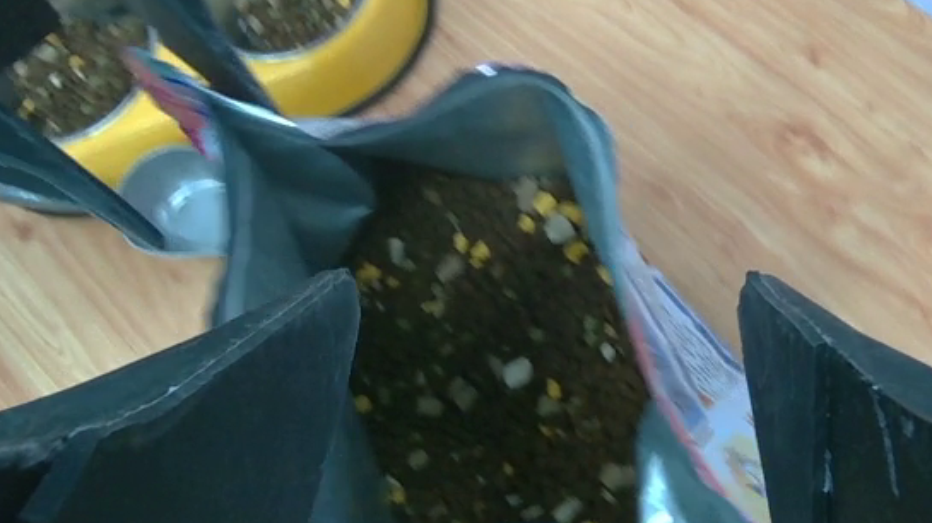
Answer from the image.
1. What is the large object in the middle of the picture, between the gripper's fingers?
An open bag
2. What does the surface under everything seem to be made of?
Wood or wood-look laminate
3. In the left-right direction, how far is the kibble at (500,366) from the fingers?
left: 28mm
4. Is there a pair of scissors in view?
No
